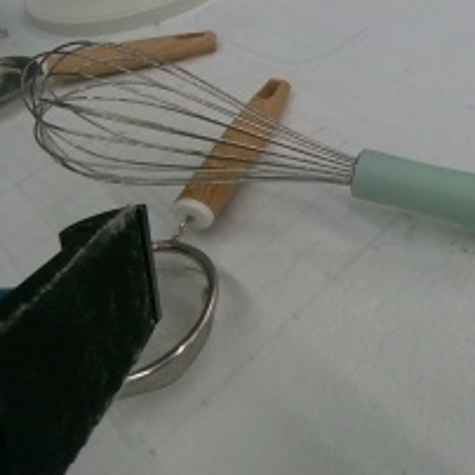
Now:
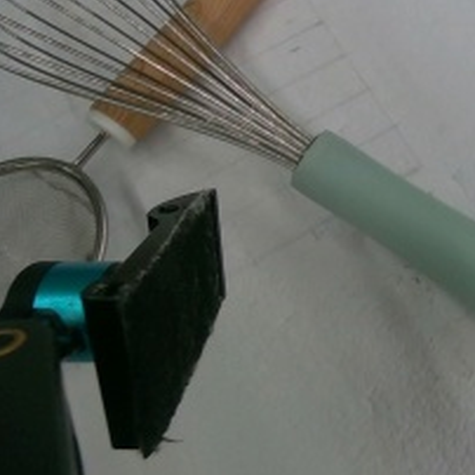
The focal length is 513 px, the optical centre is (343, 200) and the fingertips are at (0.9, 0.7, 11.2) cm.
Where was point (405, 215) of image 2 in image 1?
[443, 184]
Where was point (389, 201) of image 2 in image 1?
[428, 179]
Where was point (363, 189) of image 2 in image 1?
[407, 176]
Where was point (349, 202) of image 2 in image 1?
[402, 192]
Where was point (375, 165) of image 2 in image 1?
[409, 162]
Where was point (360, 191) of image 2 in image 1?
[405, 178]
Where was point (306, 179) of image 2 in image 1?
[363, 186]
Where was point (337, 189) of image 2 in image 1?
[388, 182]
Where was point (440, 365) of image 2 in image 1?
out of view
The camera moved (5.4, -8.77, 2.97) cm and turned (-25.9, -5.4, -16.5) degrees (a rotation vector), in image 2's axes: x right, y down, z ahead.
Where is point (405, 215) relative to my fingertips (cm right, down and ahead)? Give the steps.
In image 1: (443, 184)
Lens distortion: small
Corrected for the turn = (443, 184) rotated by (25.9, 5.4, 16.5) degrees = (546, -26)
Shift in y = -26 - 215 = -241 px
Pixels from centre = -26 - 200 = -226 px
Depth = (focal length * move down - pixels from centre * move ahead) / shift = (513 * (-8.77) - (-226) * 2.97) / (-241) = (-4499.01 - (-671.22)) / (-241) = -3827.79 / (-241) = 15.9 cm
Right of the camera = (x - centre x) * depth / focal length = (405 - 343) * 15.9 / 513 = 1.9 cm
Down from the camera = (y - centre y) * depth / focal length = (215 - 200) * 15.9 / 513 = 0.5 cm
Offset = (right, down, depth) - fingertips = (1.9, 0.5, 15.9) - (0.9, 0.7, 11.2) = (1.0, -0.2, 4.7) cm
Between the fingers? no
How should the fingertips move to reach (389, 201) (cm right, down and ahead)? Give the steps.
In image 1: (428, 179)
Lens distortion: small
Corrected for the turn = (428, 179) rotated by (25.9, 5.4, 16.5) degrees = (532, -37)
Shift in y = -37 - 201 = -238 px
Pixels from centre = -37 - 200 = -237 px
Depth = (focal length * move down - pixels from centre * move ahead) / shift = (513 * (-8.77) - (-237) * 2.97) / (-238) = (-4499.01 - (-703.89)) / (-238) = -3795.12 / (-238) = 15.9 cm
Right of the camera = (x - centre x) * depth / focal length = (389 - 343) * 15.9 / 513 = 1.4 cm
Down from the camera = (y - centre y) * depth / focal length = (201 - 200) * 15.9 / 513 = 0.0 cm
Offset = (right, down, depth) - fingertips = (1.4, 0.0, 15.9) - (0.9, 0.7, 11.2) = (0.5, -0.7, 4.7) cm
Between the fingers? no
